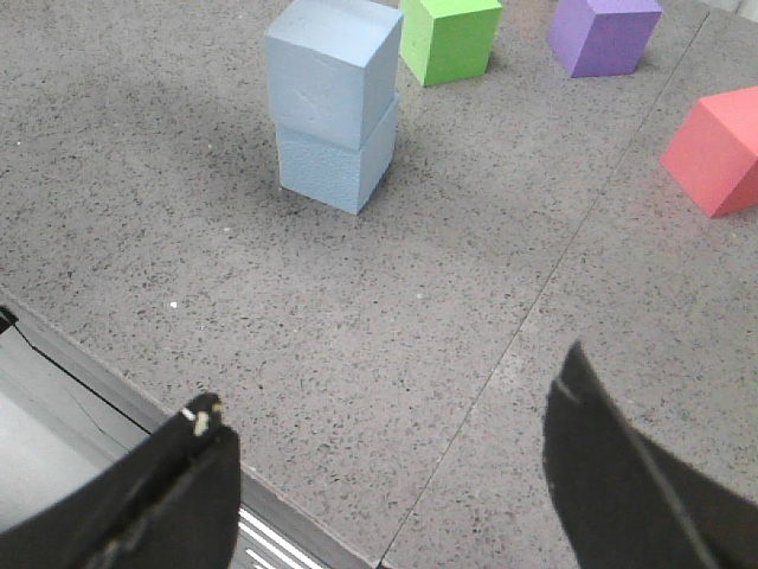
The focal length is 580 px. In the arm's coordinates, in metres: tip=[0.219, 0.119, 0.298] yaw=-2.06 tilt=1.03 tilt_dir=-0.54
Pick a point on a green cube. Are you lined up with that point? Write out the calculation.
Green cube: pixel (448, 34)
Going straight down, the gripper lands: below the picture
Offset right in the picture ≈ 0.063 m
Offset up in the picture ≈ 0.380 m
Picture right, in the arm's axes = (cos(yaw), sin(yaw)) = (cos(-2.06), sin(-2.06)) = (-0.470, -0.883)
Picture up, in the arm's axes = (-sin(yaw), cos(yaw)) = (0.883, -0.470)
Move = offset right * picture right + offset up * picture up = 0.063 * (-0.470, -0.883) + 0.380 * (0.883, -0.470) = (0.306, -0.234) m
Goal = tip + move = (0.219, 0.119) + (0.306, -0.234) = (0.525, -0.115) m
Distance to move = sqrt(0.306^2 + (-0.234)^2) = 0.385 m
Lined up (within 0.02 m)? 0.385 >= 0.02, so no
